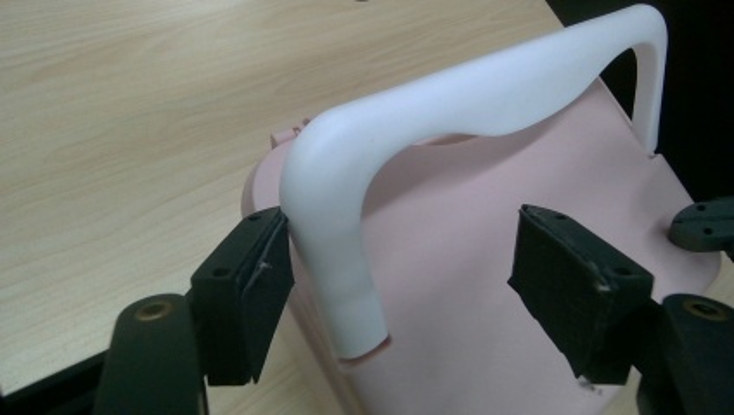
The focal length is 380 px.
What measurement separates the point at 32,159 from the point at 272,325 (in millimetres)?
260

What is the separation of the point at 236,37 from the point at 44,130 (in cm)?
15.7

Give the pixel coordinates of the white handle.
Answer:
[450, 111]

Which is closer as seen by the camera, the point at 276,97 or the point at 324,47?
the point at 276,97

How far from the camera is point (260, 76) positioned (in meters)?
0.314

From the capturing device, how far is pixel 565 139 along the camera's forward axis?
187 mm

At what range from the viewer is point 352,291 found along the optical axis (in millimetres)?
97

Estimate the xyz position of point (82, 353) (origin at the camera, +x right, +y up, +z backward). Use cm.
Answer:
(-16.9, -8.6, -22.1)

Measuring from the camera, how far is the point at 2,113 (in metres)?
0.246

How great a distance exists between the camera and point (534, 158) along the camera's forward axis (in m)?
0.177

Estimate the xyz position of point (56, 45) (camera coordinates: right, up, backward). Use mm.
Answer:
(-225, 117, -270)

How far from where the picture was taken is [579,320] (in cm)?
7.5

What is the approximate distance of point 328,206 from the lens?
90 mm

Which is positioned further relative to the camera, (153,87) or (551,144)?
(153,87)

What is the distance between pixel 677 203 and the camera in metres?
0.192

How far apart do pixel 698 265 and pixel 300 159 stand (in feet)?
0.658

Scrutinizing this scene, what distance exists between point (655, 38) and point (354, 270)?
188mm

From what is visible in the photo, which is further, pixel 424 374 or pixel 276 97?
pixel 276 97
